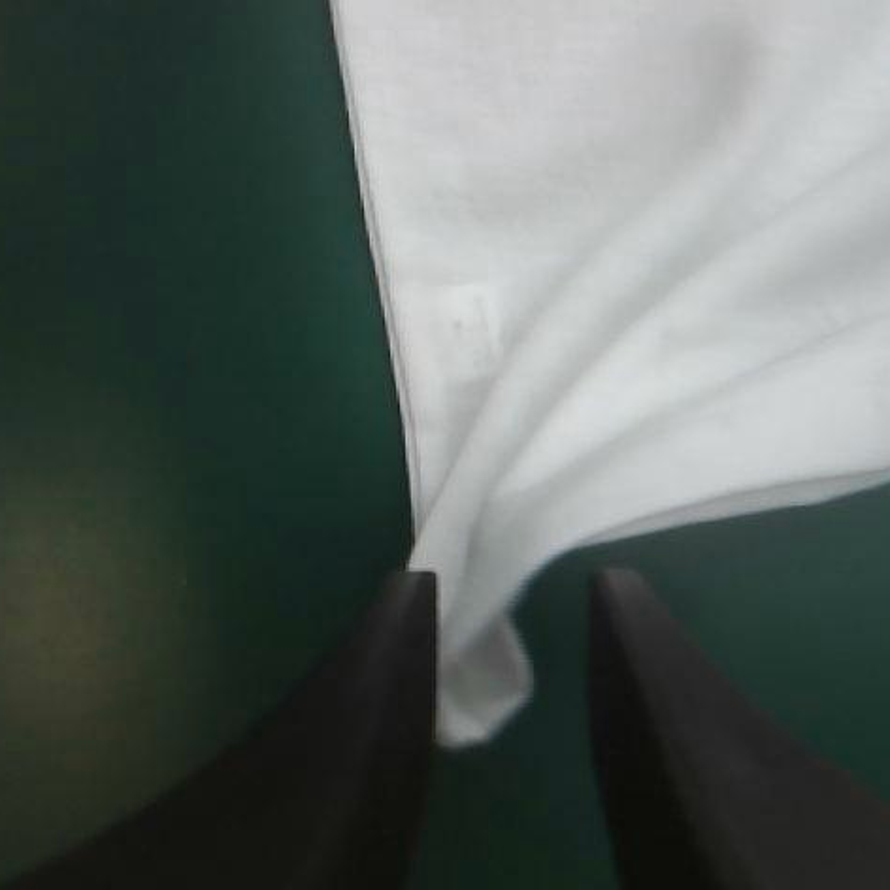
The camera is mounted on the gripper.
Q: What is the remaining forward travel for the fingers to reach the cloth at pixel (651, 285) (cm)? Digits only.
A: 8.0
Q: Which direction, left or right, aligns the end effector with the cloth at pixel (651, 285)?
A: right
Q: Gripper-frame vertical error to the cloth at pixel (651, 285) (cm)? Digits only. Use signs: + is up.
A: 2.6
